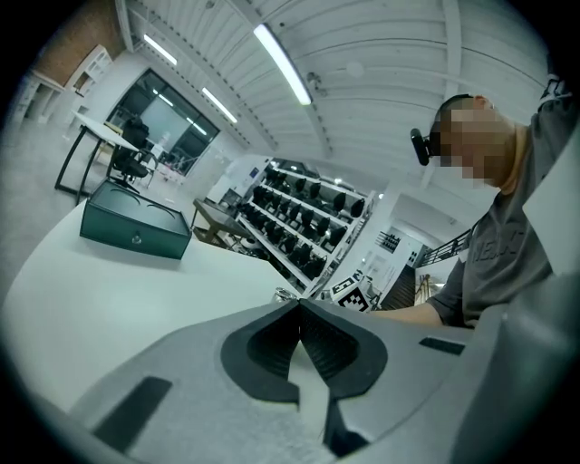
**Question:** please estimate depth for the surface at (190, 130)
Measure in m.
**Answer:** The camera is 3.123 m from the surface at (190, 130).

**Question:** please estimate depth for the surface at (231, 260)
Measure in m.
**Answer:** The camera is 0.492 m from the surface at (231, 260).

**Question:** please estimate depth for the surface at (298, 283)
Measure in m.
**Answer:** The camera is 2.014 m from the surface at (298, 283).

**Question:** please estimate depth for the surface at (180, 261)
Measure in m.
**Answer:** The camera is 0.284 m from the surface at (180, 261).

